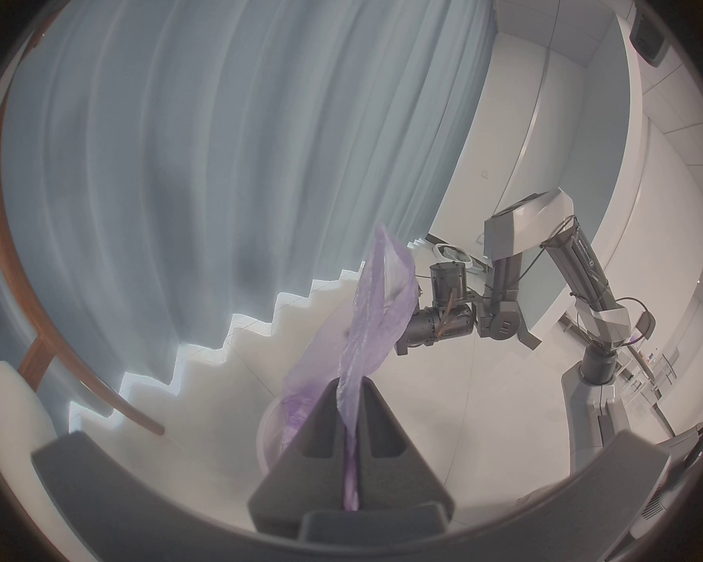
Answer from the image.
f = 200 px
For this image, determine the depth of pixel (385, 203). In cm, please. 97.0 cm
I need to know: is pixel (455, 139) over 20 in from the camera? yes
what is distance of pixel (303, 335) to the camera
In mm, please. 706 mm
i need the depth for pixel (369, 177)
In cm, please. 74.8 cm
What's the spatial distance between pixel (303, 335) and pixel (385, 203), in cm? 74.0 cm
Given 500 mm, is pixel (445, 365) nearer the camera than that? no
